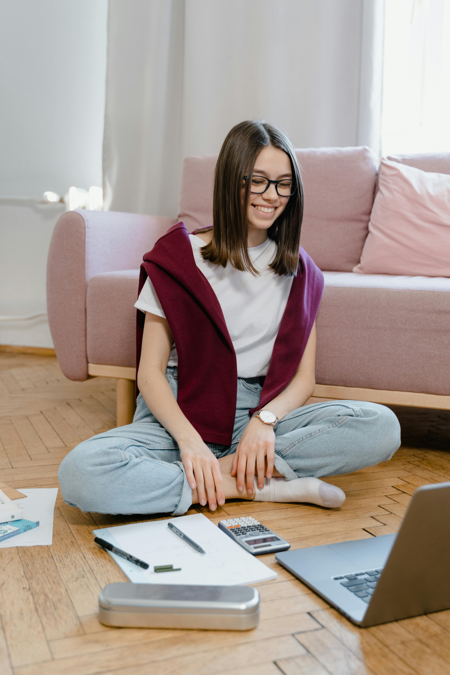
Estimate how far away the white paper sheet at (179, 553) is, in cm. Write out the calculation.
Edges: (93, 531), (276, 576)
Real size parallel to the image plane ≈ 29.0 cm
Apparent size = √((276 - 93)² + (576 - 531)²) = 188 px
Focal length ≈ 610 px
Depth = focal length · real size / apparent size = 610 · 29.0 / 188 = 94.1 cm
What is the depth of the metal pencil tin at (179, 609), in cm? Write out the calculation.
Edges: (98, 603), (259, 607)
Real size parallel to the image plane ≈ 20.1 cm
Apparent size = √((259 - 98)² + (607 - 603)²) = 161 px
Depth = focal length · real size / apparent size = 610 · 20.1 / 161 = 76.2 cm
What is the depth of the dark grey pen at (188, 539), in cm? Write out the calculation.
Edges: (168, 523), (204, 553)
Real size parallel to the image plane ≈ 7.6 cm
Apparent size = √((204 - 168)² + (553 - 523)²) = 47 px
Depth = focal length · real size / apparent size = 610 · 7.6 / 47 = 98.6 cm
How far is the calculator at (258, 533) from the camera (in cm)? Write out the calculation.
Edges: (218, 522), (290, 547)
Real size parallel to the image plane ≈ 12.5 cm
Apparent size = √((290 - 218)² + (547 - 522)²) = 76 px
Depth = focal length · real size / apparent size = 610 · 12.5 / 76 = 100.3 cm
